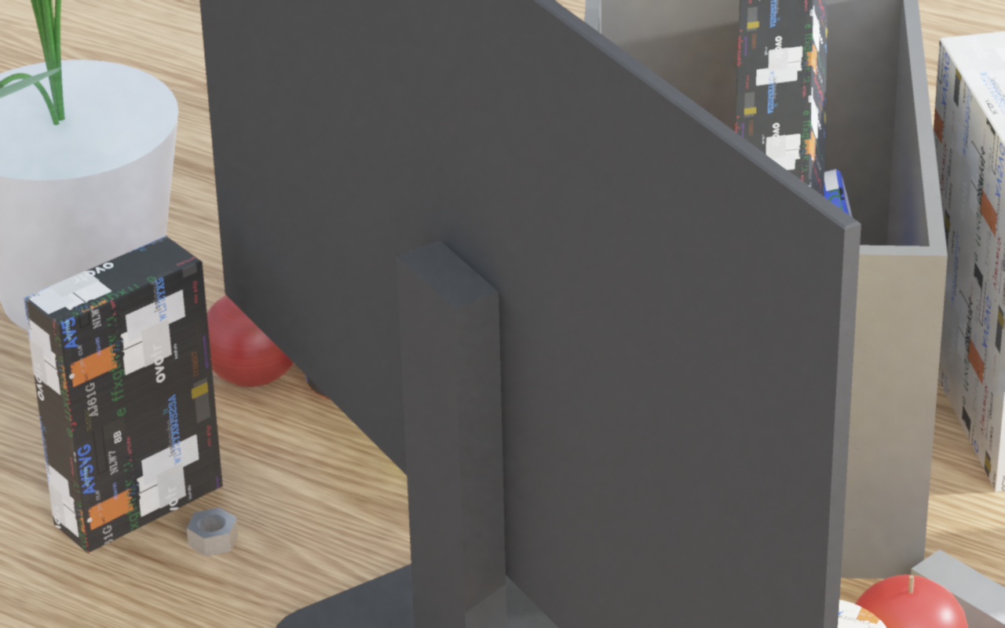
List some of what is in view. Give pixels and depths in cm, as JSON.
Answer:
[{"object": "box", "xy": [125, 392], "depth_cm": 170.3}]

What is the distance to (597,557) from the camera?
1.458 metres

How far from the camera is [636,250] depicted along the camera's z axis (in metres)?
1.326

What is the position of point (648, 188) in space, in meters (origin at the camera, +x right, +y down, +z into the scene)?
(0.063, -0.054, 1.299)

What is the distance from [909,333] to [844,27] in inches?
11.55

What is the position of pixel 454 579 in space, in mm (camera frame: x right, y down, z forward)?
(-25, 137, 1550)

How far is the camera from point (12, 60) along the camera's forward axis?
2219mm

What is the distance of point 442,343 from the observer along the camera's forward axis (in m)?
1.469

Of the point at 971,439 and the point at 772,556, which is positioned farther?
the point at 971,439

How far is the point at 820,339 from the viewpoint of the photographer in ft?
3.989

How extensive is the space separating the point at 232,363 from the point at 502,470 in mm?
368

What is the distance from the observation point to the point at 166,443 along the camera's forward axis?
174.2cm

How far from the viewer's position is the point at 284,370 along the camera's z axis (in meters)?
1.859

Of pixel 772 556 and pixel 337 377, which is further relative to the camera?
pixel 337 377

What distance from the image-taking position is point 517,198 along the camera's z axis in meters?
1.409

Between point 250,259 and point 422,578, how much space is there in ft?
0.795

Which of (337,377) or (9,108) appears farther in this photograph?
(9,108)

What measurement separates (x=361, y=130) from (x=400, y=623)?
0.974 feet
